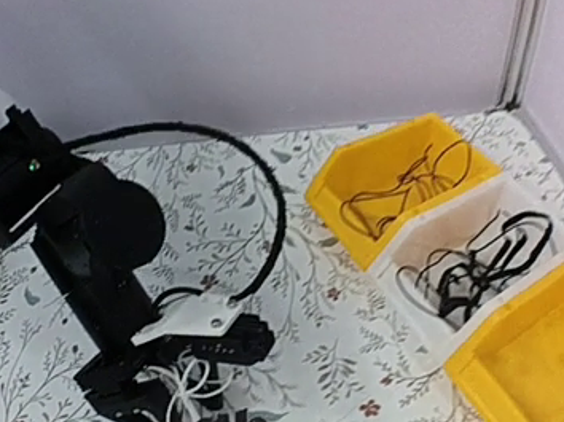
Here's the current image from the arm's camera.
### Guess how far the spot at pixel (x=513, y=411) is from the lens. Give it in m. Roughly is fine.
0.40 m

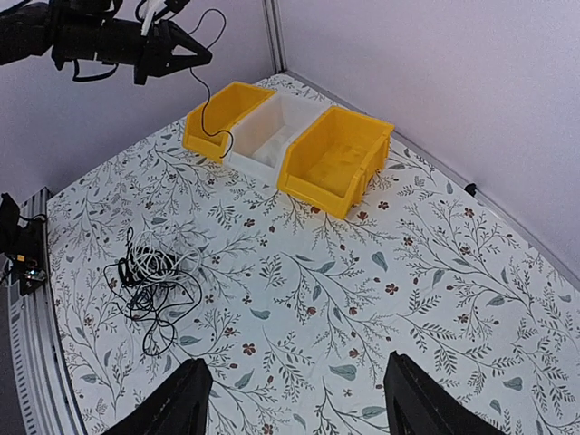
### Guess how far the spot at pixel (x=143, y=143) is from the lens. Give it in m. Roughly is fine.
0.66 m

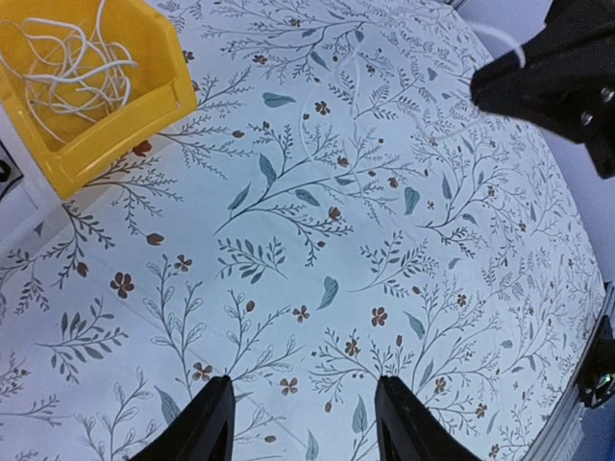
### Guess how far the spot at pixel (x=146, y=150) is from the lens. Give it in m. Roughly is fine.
0.23 m

